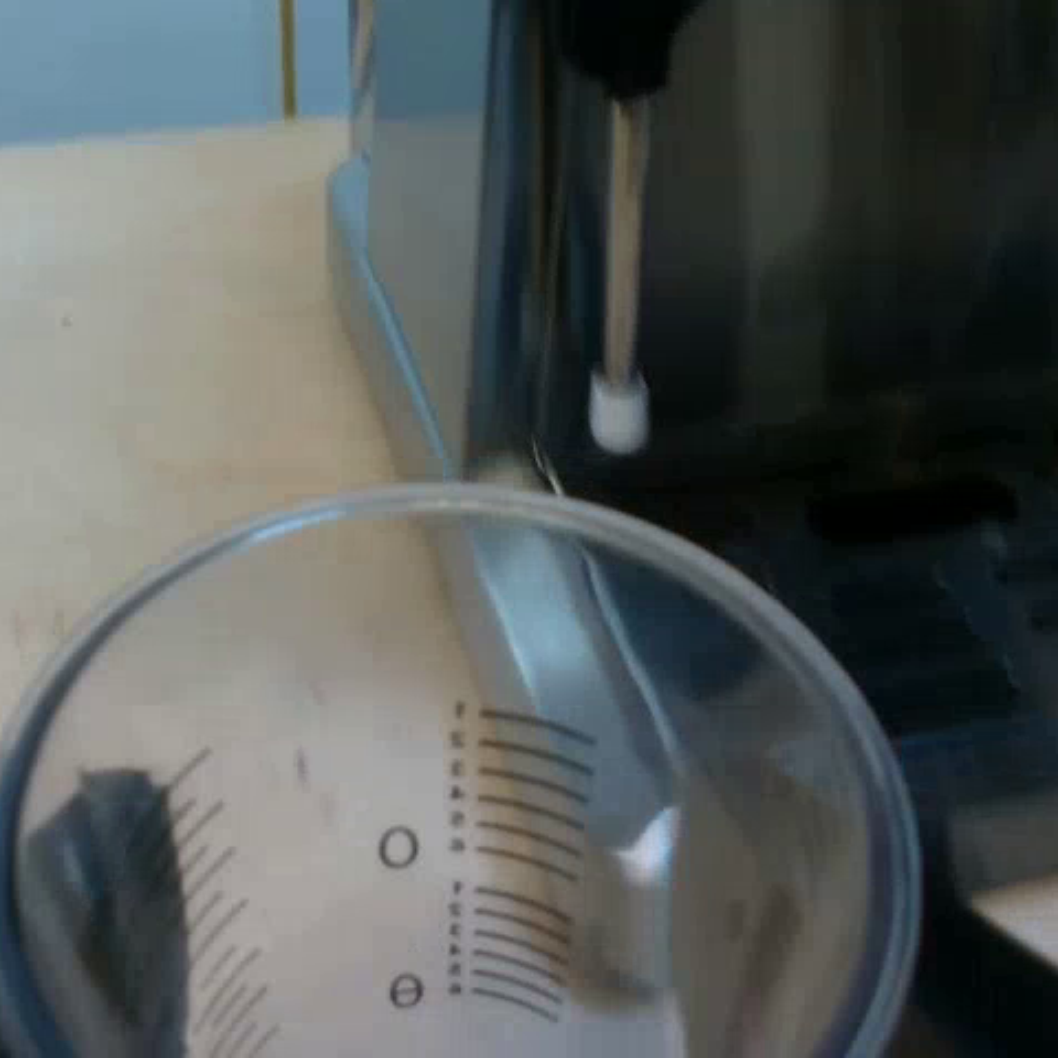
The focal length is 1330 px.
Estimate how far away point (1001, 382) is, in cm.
37.1
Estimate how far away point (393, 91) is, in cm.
36.8
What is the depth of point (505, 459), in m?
0.35
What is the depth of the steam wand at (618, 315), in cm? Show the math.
Physical size ≈ 8.1 cm
Edge pixels: (618, 455), (620, 102)
Apparent size = √((620 − 618)² + (455 − 102)²) = 353 px
Distance from the camera = focal length × physical size ÷ apparent size = 1330 × 8.1 ÷ 353 = 30.5 cm
